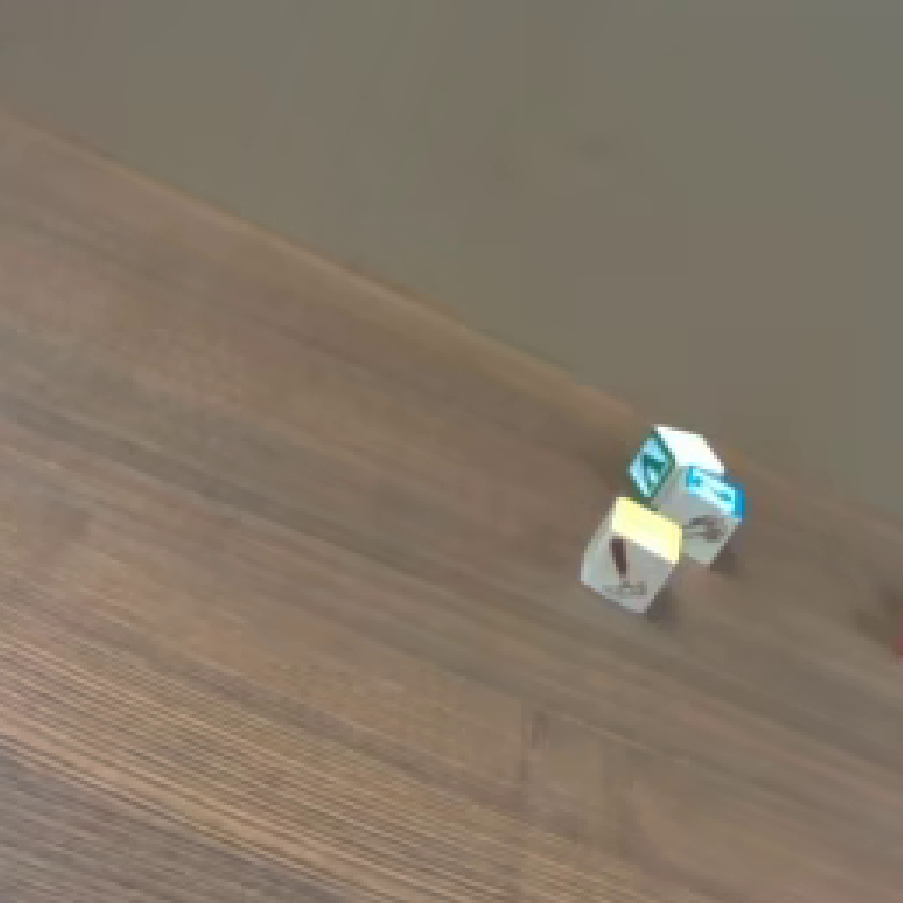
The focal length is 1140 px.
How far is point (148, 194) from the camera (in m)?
0.61
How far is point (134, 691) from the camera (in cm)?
32.5
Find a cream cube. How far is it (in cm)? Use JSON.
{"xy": [631, 554], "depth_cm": 46.3}
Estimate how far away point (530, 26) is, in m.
0.57
